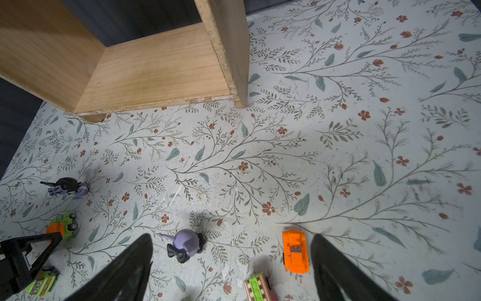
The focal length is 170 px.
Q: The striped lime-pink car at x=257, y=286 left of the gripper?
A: No
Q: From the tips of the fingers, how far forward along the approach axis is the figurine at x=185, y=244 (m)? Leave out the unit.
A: 0.080
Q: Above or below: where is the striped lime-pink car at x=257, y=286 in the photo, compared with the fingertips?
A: Below
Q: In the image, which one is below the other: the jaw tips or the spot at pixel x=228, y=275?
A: The spot at pixel x=228, y=275
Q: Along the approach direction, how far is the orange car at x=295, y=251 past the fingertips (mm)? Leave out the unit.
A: 64
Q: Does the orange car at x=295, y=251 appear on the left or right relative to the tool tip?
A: right
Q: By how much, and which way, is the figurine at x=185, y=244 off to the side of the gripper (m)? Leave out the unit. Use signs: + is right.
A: -0.058
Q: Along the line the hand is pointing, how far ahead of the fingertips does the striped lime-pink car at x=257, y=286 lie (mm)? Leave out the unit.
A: 45
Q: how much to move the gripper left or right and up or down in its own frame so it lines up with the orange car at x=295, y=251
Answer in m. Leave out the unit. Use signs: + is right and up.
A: 0.077, -0.108
